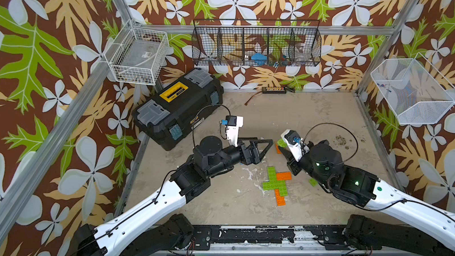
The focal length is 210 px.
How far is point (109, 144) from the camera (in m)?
0.816
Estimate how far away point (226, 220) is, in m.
0.803
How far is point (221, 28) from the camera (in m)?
0.934
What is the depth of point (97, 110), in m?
0.745
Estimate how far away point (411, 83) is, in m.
0.869
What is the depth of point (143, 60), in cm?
85.1
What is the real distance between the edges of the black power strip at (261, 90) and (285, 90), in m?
0.142
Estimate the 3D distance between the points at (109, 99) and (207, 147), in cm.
54.8
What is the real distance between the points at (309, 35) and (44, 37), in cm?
91.9
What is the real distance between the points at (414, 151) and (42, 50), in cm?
129.0
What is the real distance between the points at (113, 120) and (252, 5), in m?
0.742
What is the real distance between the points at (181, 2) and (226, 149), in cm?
67.0
